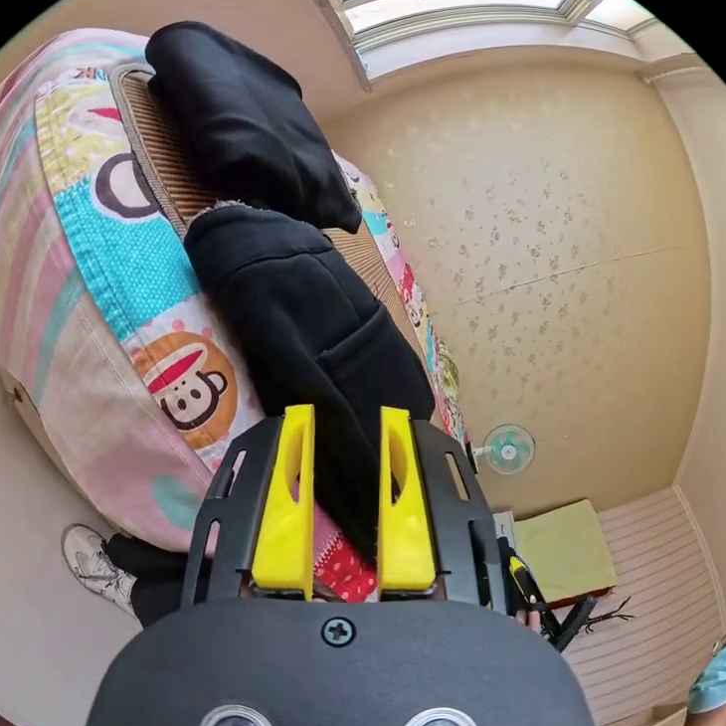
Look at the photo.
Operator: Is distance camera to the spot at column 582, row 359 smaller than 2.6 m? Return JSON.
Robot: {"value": true}
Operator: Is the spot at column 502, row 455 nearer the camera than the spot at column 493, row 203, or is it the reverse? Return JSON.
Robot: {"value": "spot at column 493, row 203"}
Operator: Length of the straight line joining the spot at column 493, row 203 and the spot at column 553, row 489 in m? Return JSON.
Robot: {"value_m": 2.48}
